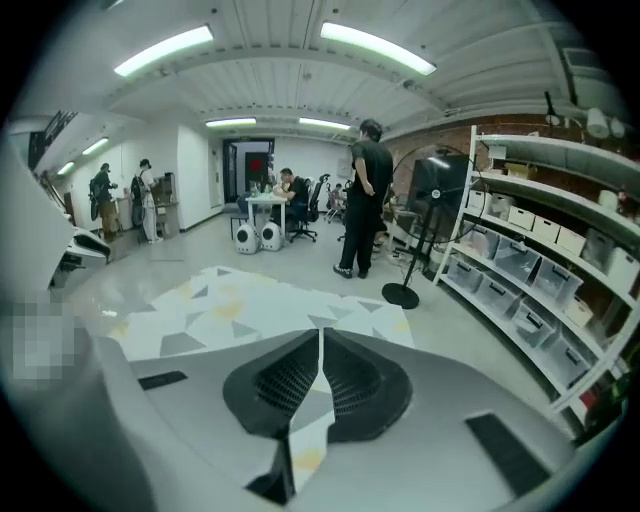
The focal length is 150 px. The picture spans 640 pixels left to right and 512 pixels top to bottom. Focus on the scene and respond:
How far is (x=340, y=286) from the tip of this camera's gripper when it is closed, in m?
1.553

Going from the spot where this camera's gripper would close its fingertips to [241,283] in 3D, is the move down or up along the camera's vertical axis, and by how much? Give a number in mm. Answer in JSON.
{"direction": "down", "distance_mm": 36}

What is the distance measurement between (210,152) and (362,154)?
4.637 meters

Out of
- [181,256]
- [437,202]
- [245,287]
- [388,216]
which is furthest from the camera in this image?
[388,216]

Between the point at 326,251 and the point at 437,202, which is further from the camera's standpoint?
the point at 326,251

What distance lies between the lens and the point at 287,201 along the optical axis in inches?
89.60

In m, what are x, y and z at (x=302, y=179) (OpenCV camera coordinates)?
(-0.322, -1.291, 2.371)

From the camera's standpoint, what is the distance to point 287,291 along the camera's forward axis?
0.447 m

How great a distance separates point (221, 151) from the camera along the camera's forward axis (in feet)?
12.820

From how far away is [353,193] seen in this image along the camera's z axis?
141.0 centimetres

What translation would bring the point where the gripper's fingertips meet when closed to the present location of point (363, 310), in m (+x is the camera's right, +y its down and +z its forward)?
(0.127, 0.104, 0.305)

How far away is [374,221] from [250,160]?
567.8 cm

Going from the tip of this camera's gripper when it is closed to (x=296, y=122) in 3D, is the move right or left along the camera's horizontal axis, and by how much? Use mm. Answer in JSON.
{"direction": "left", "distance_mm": 664}

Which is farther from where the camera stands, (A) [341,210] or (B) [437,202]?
(A) [341,210]

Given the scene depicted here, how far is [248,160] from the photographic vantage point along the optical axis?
15.838 ft

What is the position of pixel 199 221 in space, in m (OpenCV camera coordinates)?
(-3.202, -0.906, 3.274)

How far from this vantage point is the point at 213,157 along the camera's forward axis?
3489 mm

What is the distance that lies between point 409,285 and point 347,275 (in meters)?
0.799

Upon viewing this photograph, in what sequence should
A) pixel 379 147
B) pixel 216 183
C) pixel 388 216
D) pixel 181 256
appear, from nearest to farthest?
1. pixel 379 147
2. pixel 181 256
3. pixel 388 216
4. pixel 216 183

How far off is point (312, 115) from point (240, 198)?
8.681 feet

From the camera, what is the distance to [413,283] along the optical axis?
1.743 m

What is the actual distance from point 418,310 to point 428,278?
0.766 meters

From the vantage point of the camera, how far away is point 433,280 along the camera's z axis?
5.770ft

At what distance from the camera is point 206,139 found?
284.2 centimetres

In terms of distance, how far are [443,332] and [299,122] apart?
510.7 centimetres

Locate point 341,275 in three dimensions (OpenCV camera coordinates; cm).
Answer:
(24.1, 23.7, 180.6)

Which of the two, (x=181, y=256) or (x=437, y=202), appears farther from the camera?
(x=181, y=256)
